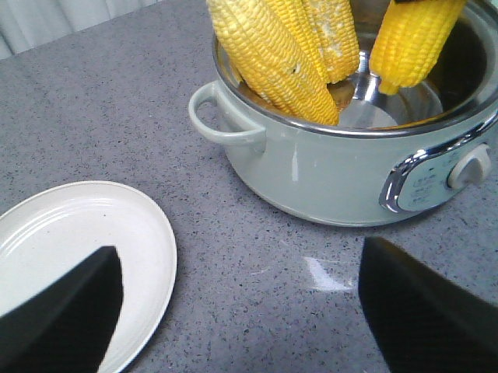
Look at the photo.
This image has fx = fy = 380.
Q1. Determine the lateral and vertical displacement of the end effector required to align it with the corn at column 415, row 29 in the gripper's own frame. No need to be exact.
A1. Right 11cm, then up 6cm.

Q2. Is 20cm more than the distance from the fingertips to the plate at column 61, row 224? True or false?
A2. False.

Q3. Looking down the gripper's axis, how far ahead of the tips is the corn at column 415, row 29? No need to be exact.
A3. 15cm.

